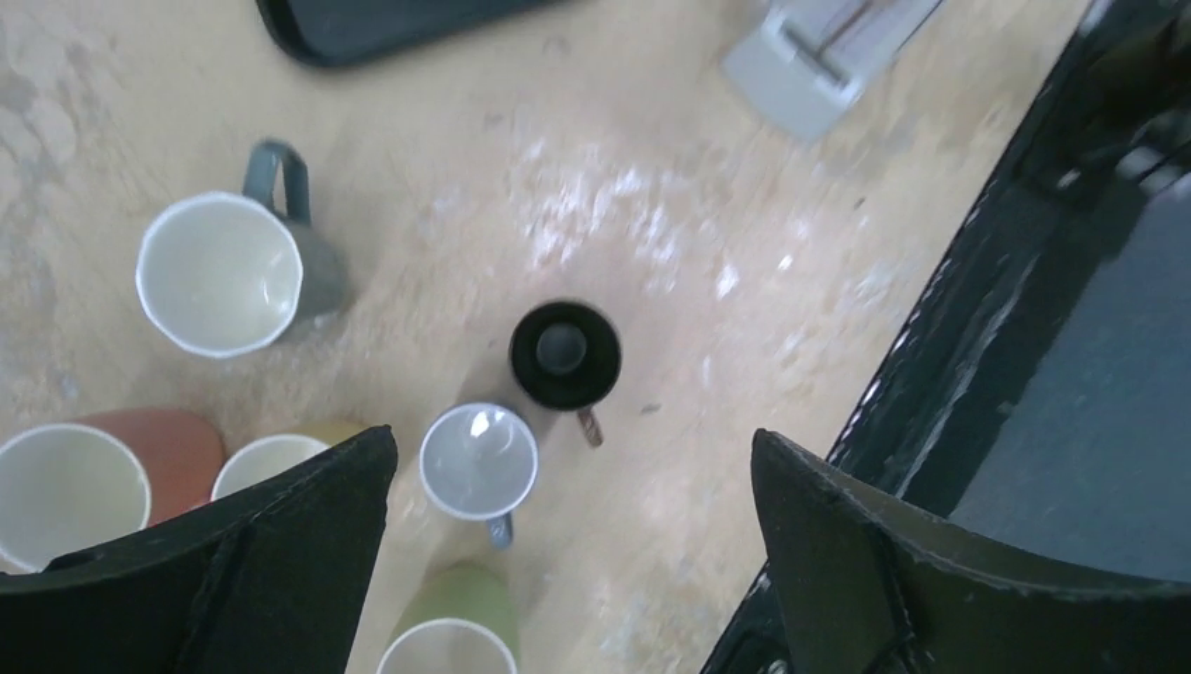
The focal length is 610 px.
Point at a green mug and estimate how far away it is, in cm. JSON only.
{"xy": [444, 610], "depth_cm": 35.3}
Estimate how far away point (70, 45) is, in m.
0.397
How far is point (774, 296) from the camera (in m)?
0.458
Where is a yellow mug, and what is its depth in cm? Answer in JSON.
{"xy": [270, 455], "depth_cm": 33.5}
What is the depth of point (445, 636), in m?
0.383
